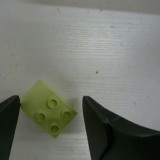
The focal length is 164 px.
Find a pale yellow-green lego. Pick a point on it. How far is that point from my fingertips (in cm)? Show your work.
Where the fingertips would meet: at (53, 99), depth ≈ 14.9 cm
Pale yellow-green lego: at (49, 113), depth ≈ 14.5 cm
Ahead = object depth − fingertip depth = 14.5 − 14.9 = -0.4 cm
Right of the fingertips ≈ -0.3 cm
Down from the fingertips ≈ 1.2 cm
Total distance = √(ahead² + right² + down²) = √((-0.4)² + (-0.3)² + 1.2²) = 1.3 cm
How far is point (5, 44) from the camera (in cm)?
16.1
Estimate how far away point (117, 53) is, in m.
0.167
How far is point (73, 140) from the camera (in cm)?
16.7
